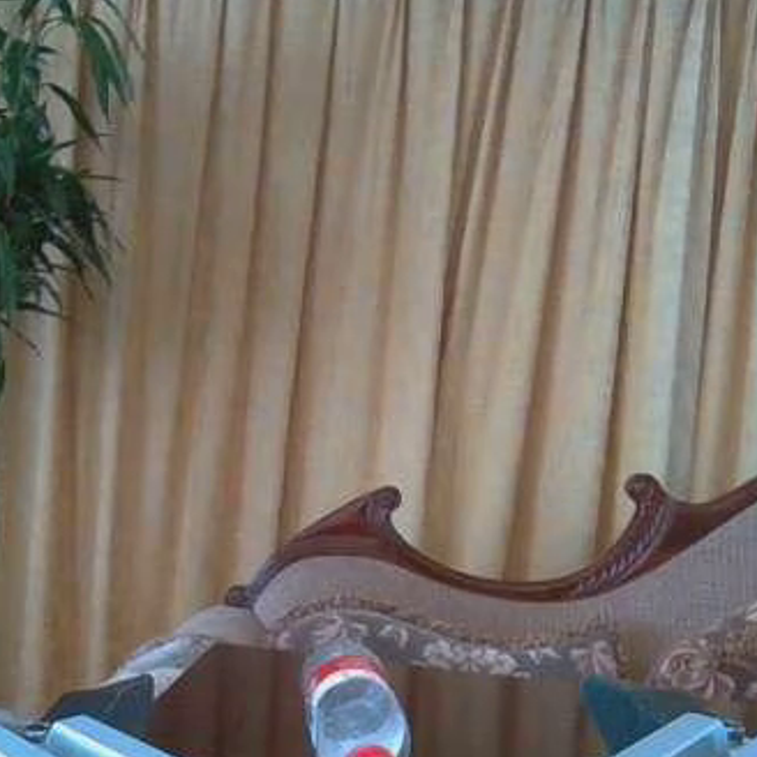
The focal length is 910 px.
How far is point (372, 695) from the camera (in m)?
0.591
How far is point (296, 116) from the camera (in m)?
2.529
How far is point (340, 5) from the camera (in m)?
2.500
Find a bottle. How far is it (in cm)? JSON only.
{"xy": [356, 709], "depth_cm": 58.3}
